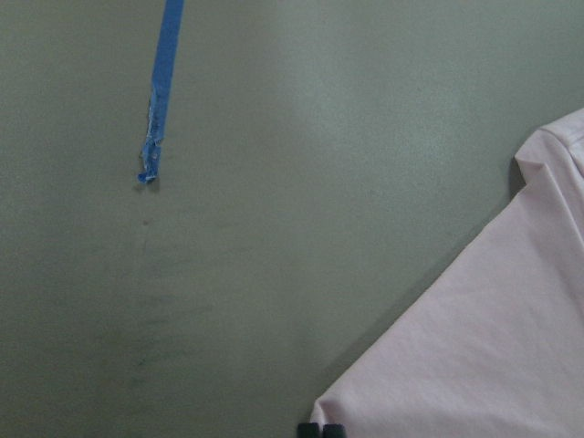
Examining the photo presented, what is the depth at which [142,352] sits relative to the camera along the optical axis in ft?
0.536

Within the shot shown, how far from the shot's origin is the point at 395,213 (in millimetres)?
199

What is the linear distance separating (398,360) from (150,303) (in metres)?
0.102

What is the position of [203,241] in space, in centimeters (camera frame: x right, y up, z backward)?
(-3.8, -0.9, -18.3)

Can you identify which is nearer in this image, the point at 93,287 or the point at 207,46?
the point at 93,287

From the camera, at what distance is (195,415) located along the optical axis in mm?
157

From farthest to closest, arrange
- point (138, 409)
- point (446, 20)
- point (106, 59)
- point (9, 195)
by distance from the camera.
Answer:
point (446, 20)
point (106, 59)
point (9, 195)
point (138, 409)

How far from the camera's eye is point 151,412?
156 millimetres

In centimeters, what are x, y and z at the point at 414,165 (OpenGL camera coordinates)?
(6.1, 2.8, -21.1)

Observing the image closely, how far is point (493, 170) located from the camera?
0.706 feet

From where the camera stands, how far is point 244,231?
18.7 centimetres

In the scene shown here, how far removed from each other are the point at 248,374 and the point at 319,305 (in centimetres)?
4.0

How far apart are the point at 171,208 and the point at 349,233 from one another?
8.1 centimetres

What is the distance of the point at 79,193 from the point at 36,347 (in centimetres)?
6.5

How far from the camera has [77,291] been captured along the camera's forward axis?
169mm

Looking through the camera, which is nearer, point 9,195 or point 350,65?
point 9,195

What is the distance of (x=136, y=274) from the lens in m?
0.174

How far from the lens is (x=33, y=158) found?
0.620ft

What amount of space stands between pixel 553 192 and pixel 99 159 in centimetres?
21.8

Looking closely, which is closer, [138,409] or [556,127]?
[138,409]

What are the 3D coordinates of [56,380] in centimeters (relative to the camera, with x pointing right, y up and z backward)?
(-8.7, -5.9, -15.6)

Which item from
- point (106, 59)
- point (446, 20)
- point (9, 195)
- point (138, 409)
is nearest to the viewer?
point (138, 409)

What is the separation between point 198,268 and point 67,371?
2.40 inches
